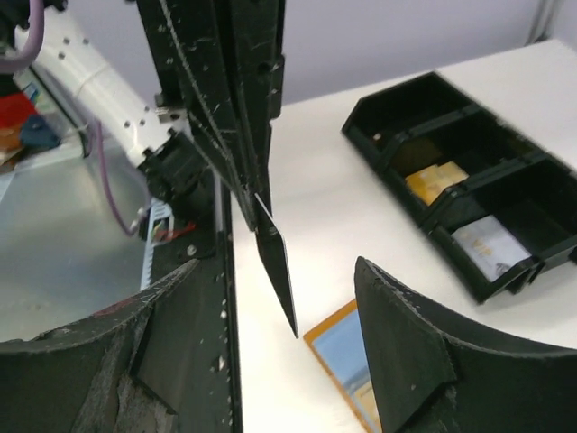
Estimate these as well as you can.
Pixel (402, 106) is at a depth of 24.3 inches.
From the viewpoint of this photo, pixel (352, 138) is 23.5 inches away.
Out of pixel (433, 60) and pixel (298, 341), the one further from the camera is pixel (433, 60).
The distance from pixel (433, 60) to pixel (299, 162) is 17.4 inches.
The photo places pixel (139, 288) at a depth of 20.5 inches.
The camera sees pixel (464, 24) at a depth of 29.5 inches.
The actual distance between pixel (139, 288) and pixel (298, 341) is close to 10.0 inches.
